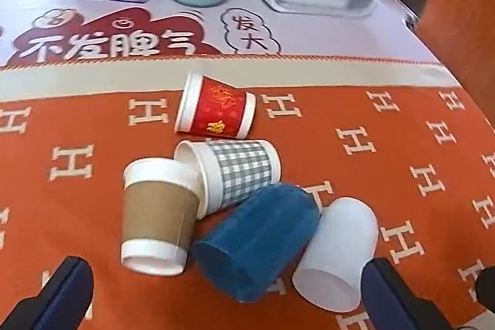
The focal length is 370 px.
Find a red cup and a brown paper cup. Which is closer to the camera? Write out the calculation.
Red cup: pixel (215, 108), depth ~ 39.0 cm
Brown paper cup: pixel (162, 190), depth ~ 30.2 cm
Comparison: 30.2 < 39.0
Closer to the camera: brown paper cup
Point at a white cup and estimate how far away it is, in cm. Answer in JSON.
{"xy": [332, 263], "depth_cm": 28.3}
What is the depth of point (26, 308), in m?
0.082
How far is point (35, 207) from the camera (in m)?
0.333
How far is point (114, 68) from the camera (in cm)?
48.9
